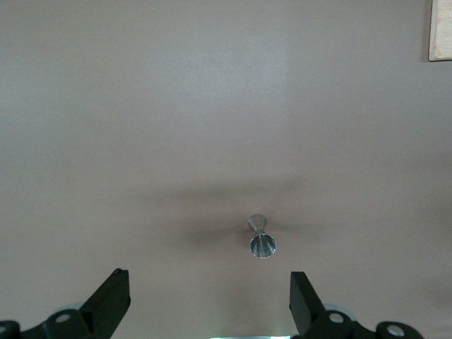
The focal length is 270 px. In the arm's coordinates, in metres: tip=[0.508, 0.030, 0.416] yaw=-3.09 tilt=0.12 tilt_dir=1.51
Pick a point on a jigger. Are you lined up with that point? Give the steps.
Jigger: pixel (263, 245)
Spot straight below the gripper: (226, 160)
Gap right in the image ≈ 0.068 m
Gap up in the image ≈ -0.143 m
Image right, in the arm's axes = (cos(yaw), sin(yaw)) = (cos(-3.09), sin(-3.09)) = (-0.999, -0.052)
Image up, in the arm's axes = (-sin(yaw), cos(yaw)) = (0.052, -0.999)
Move = gap right * image right + gap up * image up = 0.068 * (-0.999, -0.052) + (-0.143) * (0.052, -0.999) = (-0.075, 0.139) m
Goal = tip + move = (0.508, 0.030) + (-0.075, 0.139) = (0.433, 0.169) m
Length of the move = sqrt((-0.075)^2 + 0.139^2) = 0.158 m
Lined up (within 0.02 m)? 0.158 >= 0.02, so no
